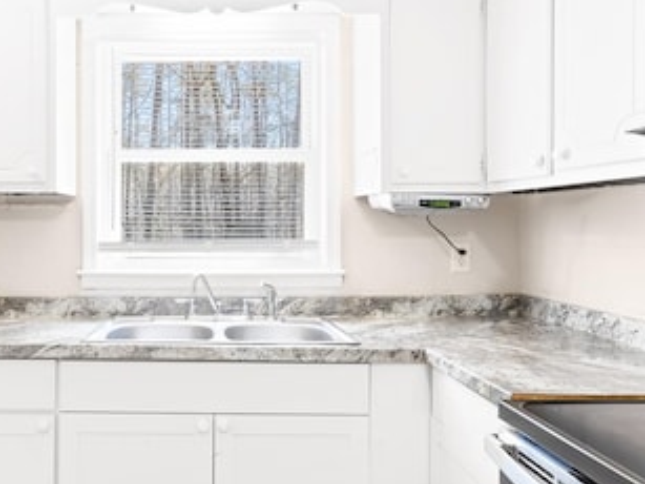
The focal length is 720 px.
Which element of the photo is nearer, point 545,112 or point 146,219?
point 545,112

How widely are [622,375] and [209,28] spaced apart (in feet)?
6.06

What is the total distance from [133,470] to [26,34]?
4.83 feet

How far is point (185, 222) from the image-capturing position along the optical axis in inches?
111

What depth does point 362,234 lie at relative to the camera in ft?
9.20

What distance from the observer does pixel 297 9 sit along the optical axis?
2632 mm

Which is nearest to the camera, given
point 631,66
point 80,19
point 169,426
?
point 631,66

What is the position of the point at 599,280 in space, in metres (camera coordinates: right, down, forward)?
(0.82, 0.12, 2.34)

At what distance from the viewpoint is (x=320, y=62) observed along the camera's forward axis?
2833 mm

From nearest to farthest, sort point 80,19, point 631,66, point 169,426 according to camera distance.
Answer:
point 631,66, point 169,426, point 80,19

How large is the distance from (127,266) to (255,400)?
37.7 inches

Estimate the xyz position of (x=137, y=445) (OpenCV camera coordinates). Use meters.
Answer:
(-0.53, 0.58, 1.99)

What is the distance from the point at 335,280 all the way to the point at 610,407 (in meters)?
1.40

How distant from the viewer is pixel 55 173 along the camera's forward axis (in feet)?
7.71

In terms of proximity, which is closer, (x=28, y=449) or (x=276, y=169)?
(x=28, y=449)

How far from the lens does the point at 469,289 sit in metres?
2.84

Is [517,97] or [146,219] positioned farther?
[146,219]

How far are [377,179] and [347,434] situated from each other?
35.8 inches

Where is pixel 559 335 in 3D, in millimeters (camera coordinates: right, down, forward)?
(718, 288, 2379)

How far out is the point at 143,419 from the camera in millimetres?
1997

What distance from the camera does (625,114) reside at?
1.70 meters

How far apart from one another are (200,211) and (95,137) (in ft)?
1.66

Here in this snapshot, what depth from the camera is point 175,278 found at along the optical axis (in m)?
2.68
